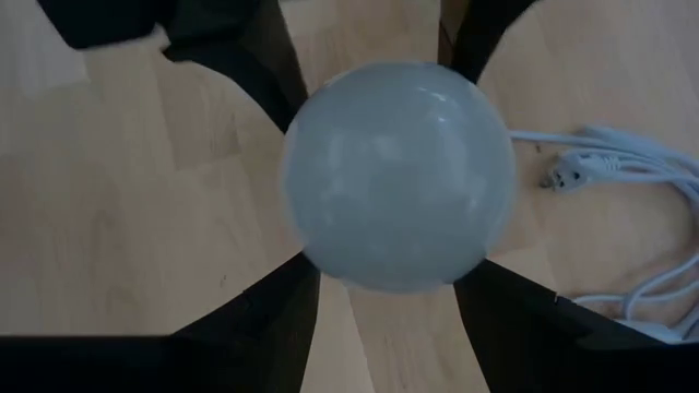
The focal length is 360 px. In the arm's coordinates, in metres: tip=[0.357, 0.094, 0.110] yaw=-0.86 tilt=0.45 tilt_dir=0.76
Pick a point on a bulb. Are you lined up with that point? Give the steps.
Bulb: pixel (400, 175)
Going straight down, the gripper lands at: (386, 258)
Error right in the image: about 0.001 m
Error up in the image: about 0.021 m
Image right, in the arm's axes = (cos(yaw), sin(yaw)) = (cos(-0.86), sin(-0.86)) = (0.652, -0.758)
Image up, in the arm's axes = (-sin(yaw), cos(yaw)) = (0.758, 0.652)
Move = error right * image right + error up * image up = 0.001 * (0.652, -0.758) + 0.021 * (0.758, 0.652) = (0.017, 0.013) m
Goal = tip + move = (0.357, 0.094) + (0.017, 0.013) = (0.374, 0.107) m
Length of the move = sqrt(0.017^2 + 0.013^2) = 0.021 m
Lined up (within 0.02 m)? 0.021 >= 0.02, so no
